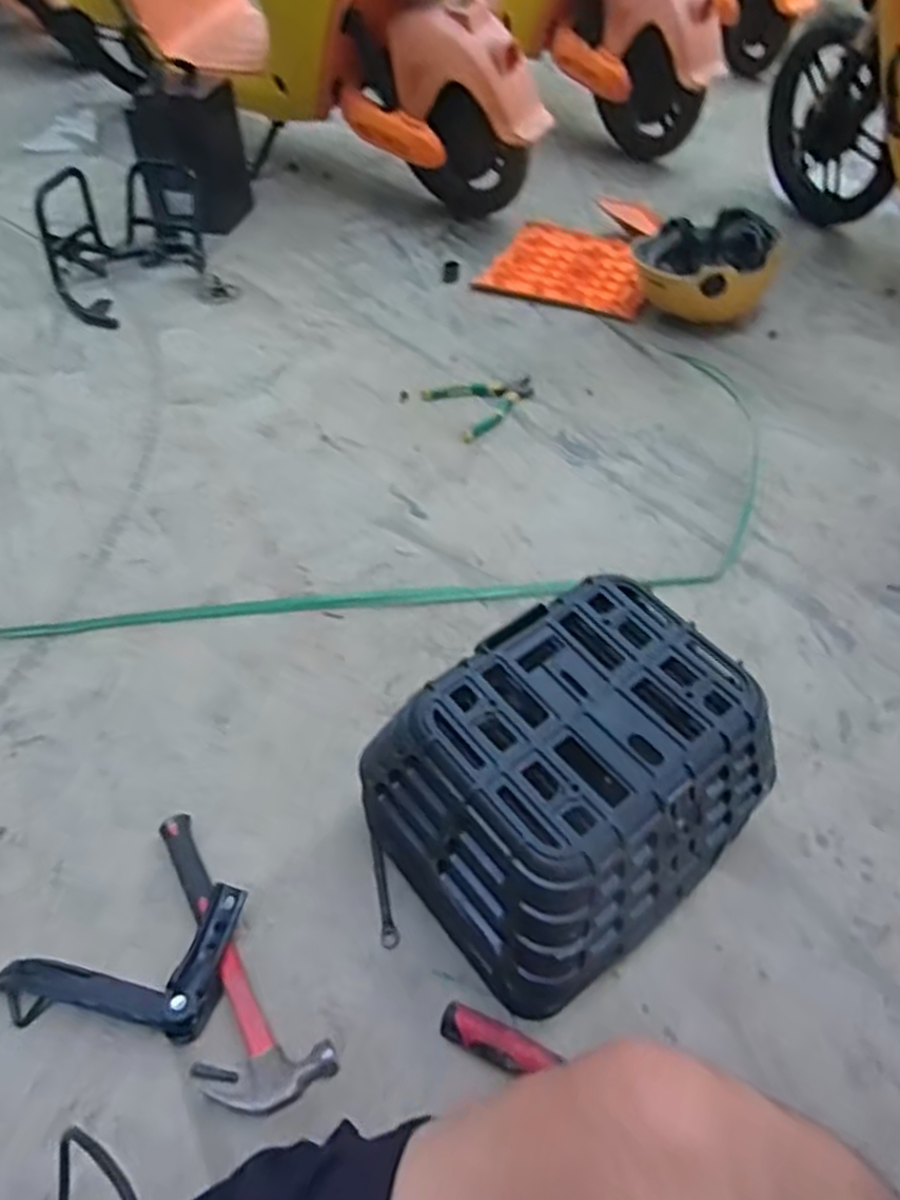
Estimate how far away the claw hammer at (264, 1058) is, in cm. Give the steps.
Edges: (163, 822), (325, 1080)
Real size parallel to the image plane ≈ 27.2 cm
Apparent size = √((325 - 163)² + (1080 - 822)²) = 305 px
Focal length ≈ 770 px
Distance from the camera = focal length · real size / apparent size = 770 · 27.2 / 305 = 68.7 cm
